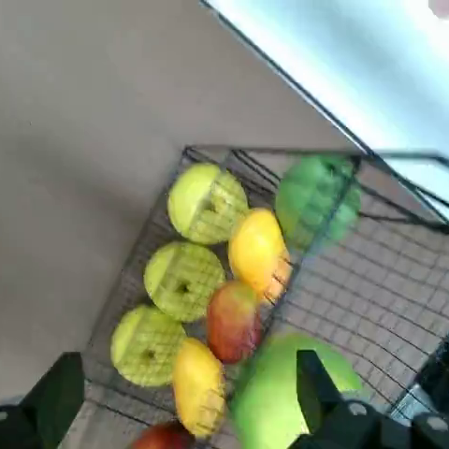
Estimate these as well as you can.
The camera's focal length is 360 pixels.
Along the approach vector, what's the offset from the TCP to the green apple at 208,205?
about 32.5 cm
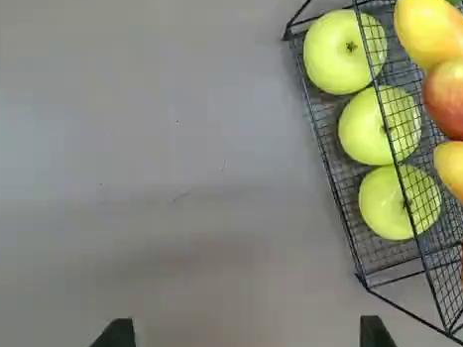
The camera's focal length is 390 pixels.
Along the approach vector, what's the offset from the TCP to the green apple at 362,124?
about 36.1 cm
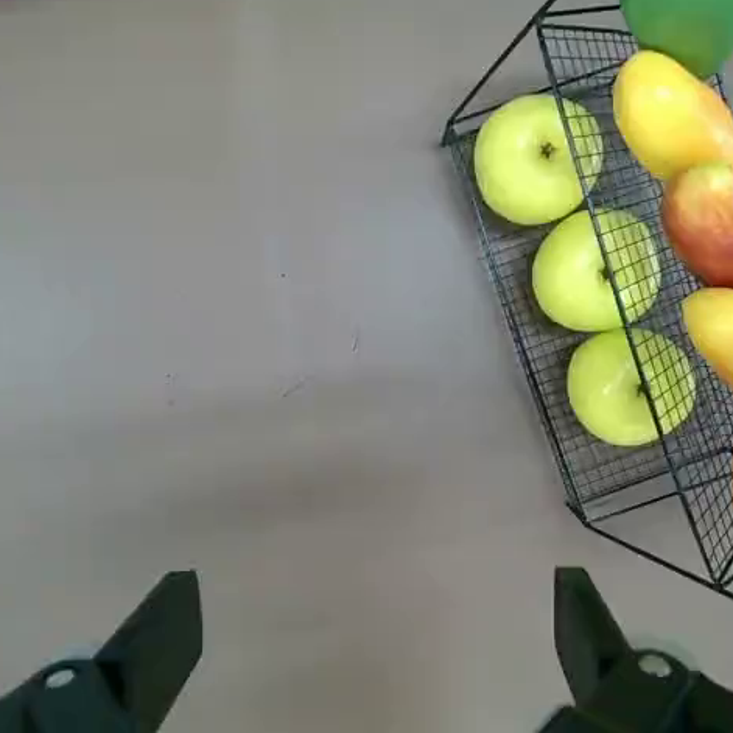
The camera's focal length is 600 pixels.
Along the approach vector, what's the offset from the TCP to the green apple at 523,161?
about 36.6 cm
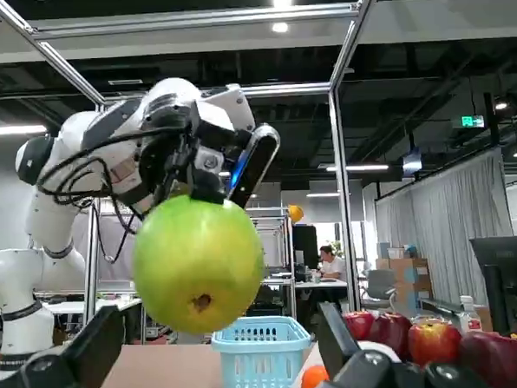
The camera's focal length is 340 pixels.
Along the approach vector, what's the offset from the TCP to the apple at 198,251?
about 4.4 cm
